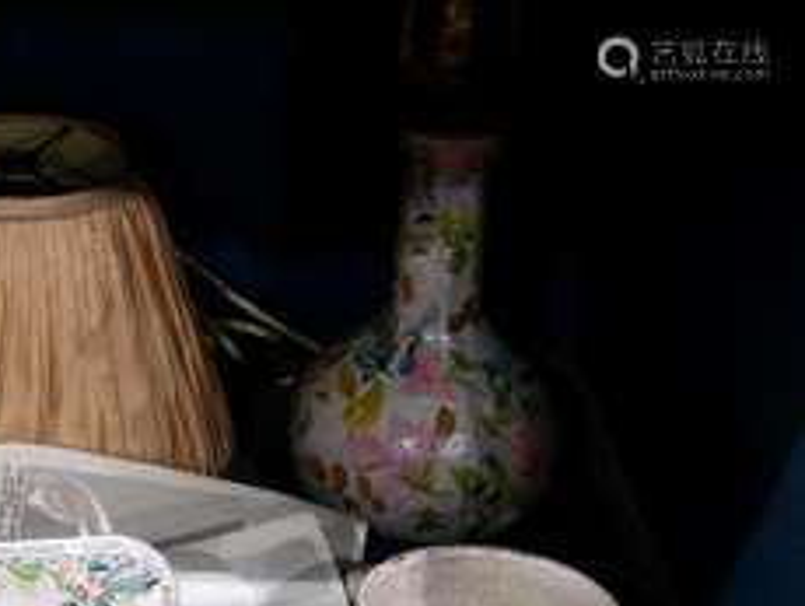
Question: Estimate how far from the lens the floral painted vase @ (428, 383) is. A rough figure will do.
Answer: It's 1.58 meters away.

